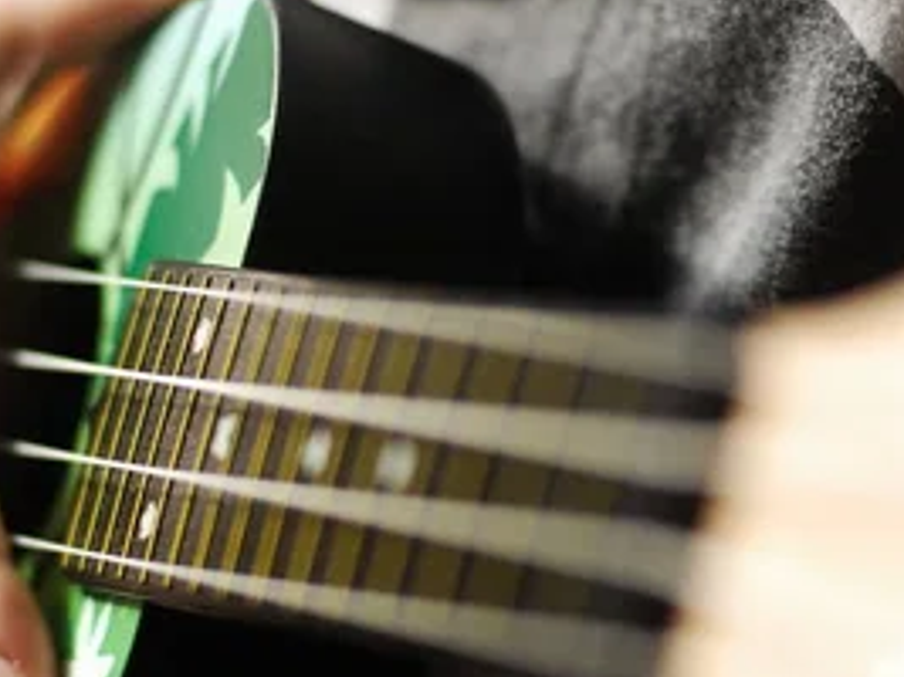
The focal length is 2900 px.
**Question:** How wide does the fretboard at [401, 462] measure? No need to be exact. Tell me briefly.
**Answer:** Width-wise, the fretboard at [401, 462] comes in at 0.04 metres.

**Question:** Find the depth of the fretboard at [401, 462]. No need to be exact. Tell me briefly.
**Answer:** The distance between the lens and the fretboard at [401, 462] is 0.34 metres.

